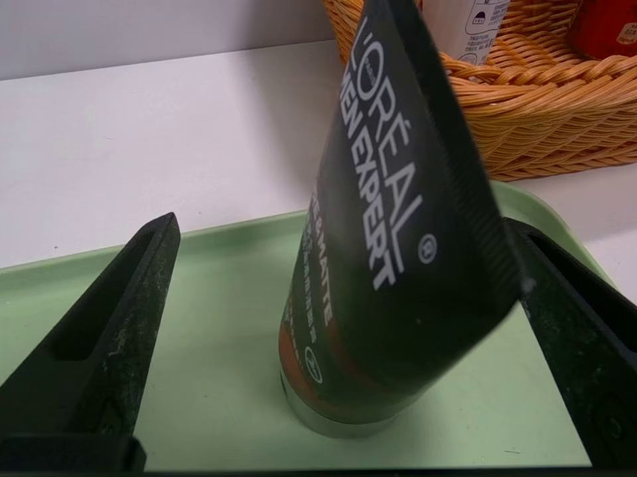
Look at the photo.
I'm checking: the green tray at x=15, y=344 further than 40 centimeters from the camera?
no
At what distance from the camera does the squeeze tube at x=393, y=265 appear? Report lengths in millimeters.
I'd say 61 millimeters.
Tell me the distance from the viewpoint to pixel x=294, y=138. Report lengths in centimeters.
Its depth is about 25 centimeters.
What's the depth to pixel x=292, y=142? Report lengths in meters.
It's about 0.25 meters away.
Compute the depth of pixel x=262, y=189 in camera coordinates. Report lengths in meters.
Somewhere near 0.22 meters.
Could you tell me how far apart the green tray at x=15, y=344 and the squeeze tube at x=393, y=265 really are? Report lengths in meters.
That's roughly 0.17 meters.
